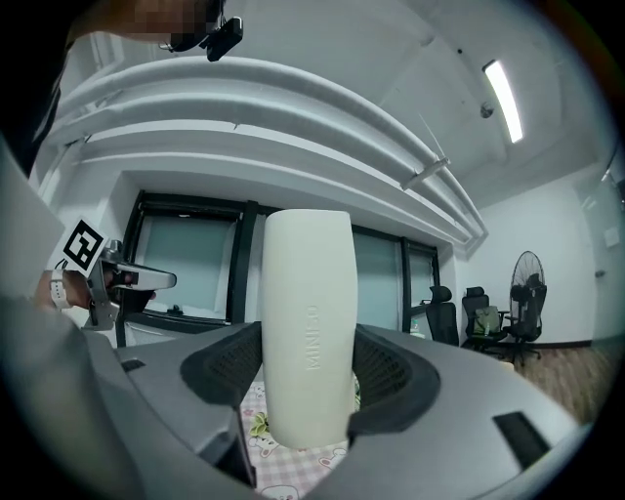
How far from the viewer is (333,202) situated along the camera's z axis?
39.18 inches

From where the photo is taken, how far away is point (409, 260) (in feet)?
4.984

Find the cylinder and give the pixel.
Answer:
(308, 322)

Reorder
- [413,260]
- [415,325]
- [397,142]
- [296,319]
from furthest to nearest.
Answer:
1. [413,260]
2. [415,325]
3. [397,142]
4. [296,319]

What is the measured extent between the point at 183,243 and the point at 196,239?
0.104 m

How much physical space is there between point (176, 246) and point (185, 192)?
0.381 m

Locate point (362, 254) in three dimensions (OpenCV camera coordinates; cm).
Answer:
(48.7, 3.8, 139.1)

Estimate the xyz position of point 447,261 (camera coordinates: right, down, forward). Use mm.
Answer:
(1950, 155, 1690)

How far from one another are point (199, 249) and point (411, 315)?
2106 mm

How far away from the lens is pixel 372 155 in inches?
30.90

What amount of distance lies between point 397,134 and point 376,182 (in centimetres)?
45.8

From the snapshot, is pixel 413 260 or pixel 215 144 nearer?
pixel 215 144

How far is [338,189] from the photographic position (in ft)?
3.280

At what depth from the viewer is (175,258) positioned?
78.7 cm

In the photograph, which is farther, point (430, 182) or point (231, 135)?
point (430, 182)

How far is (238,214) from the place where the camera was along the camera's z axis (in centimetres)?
94.5

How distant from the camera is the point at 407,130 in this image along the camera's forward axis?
0.588m

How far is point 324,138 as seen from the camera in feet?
2.264
